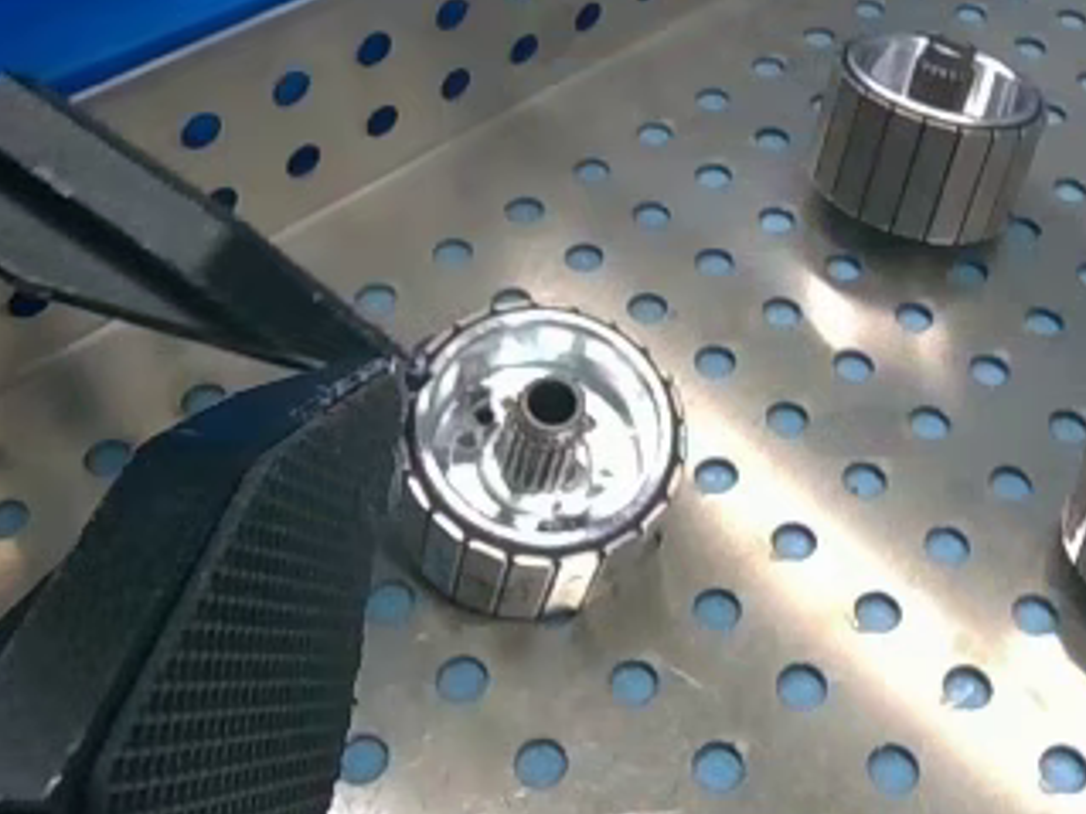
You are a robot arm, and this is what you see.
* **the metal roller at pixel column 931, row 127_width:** 36 mm.
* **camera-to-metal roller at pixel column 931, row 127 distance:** 224 mm.
